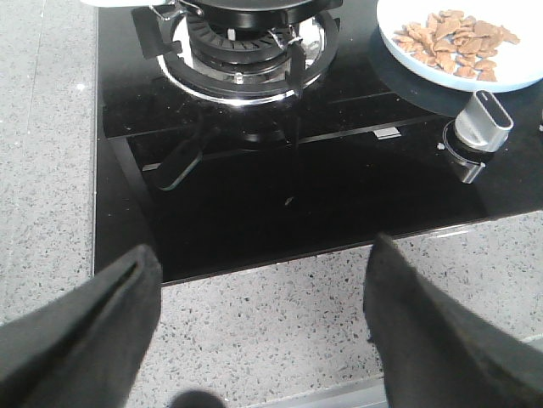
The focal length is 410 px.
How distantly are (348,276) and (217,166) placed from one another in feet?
0.444

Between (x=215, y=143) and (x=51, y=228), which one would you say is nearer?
(x=51, y=228)

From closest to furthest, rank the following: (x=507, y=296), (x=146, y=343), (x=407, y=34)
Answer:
(x=146, y=343) < (x=507, y=296) < (x=407, y=34)

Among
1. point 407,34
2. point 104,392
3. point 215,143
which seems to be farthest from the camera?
point 407,34

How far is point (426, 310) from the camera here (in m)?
0.086

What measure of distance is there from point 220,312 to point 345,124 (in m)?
0.191

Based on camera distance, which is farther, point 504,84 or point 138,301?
point 504,84

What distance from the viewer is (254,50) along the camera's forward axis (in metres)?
0.368

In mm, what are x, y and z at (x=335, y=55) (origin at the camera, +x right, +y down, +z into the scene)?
(63, -128, 415)

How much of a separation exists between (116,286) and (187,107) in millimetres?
307

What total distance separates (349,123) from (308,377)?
20.9cm

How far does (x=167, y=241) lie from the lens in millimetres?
303

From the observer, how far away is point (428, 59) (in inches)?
15.49

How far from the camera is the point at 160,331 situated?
0.269 metres

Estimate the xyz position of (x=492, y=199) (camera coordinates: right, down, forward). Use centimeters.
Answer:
(16.9, 1.1, 32.1)

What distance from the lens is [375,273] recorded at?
11.2cm

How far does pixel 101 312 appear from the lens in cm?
8.0

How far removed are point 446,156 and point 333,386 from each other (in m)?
0.202

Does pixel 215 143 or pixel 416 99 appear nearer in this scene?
pixel 215 143

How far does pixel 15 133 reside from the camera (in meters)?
0.366

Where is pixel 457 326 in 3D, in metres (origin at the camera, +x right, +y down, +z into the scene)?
(0.034, 0.026, 0.076)

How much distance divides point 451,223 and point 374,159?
0.077m

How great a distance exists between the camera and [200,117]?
37.1 cm
